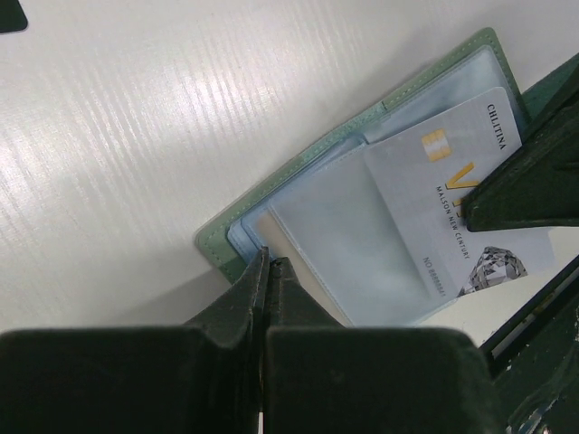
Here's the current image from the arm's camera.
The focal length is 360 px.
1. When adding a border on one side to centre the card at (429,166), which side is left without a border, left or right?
left
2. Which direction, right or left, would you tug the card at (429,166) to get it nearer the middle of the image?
left
